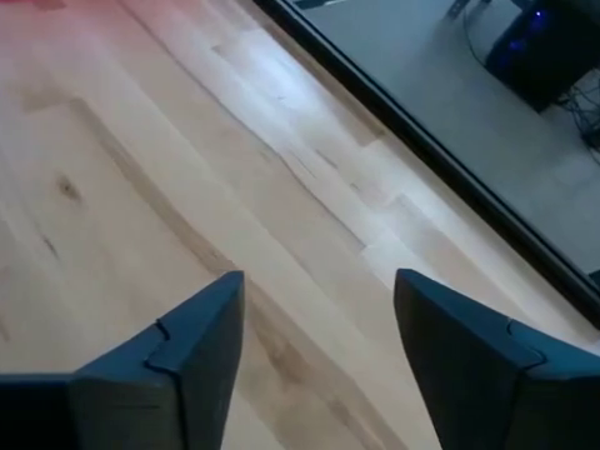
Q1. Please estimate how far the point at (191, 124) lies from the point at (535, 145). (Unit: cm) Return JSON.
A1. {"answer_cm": 232.8}

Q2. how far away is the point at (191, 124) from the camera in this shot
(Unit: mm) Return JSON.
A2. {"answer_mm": 317}

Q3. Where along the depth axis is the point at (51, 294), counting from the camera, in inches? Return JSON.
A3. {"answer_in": 8.6}

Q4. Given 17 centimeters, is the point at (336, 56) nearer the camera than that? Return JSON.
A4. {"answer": false}

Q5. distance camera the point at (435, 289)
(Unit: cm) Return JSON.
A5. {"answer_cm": 9.2}

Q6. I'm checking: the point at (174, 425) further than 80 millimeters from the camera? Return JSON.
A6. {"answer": false}

